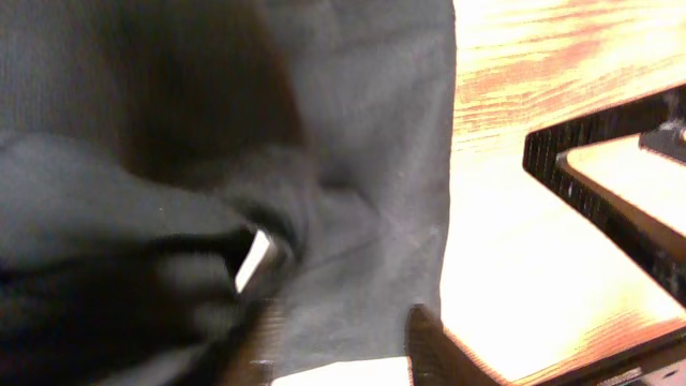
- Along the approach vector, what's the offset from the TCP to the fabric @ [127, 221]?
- About 7.2 cm.
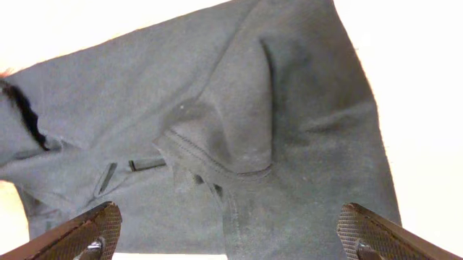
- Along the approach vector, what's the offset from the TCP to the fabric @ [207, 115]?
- About 11.1 cm.
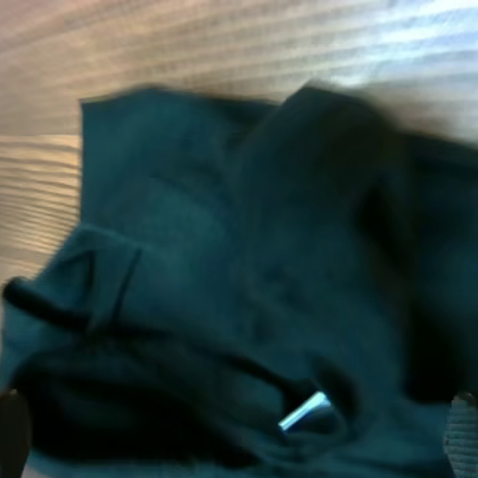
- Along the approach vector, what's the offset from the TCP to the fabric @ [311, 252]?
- About 7.9 cm.
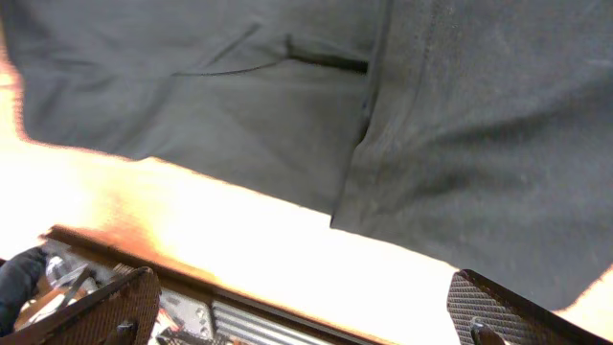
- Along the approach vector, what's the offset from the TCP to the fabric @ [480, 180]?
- About 9.8 cm.
